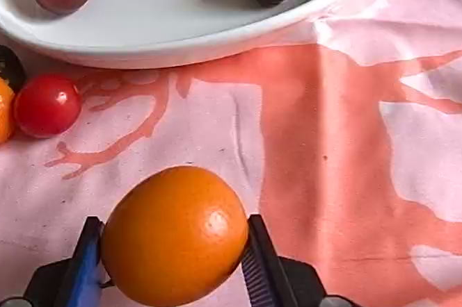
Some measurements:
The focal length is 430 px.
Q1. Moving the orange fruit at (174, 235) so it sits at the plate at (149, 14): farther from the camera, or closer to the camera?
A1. Farther.

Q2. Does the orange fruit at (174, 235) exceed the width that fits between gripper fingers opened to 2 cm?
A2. Yes.

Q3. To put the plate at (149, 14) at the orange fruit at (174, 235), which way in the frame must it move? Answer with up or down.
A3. Down.

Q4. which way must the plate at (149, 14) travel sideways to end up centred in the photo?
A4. Right.

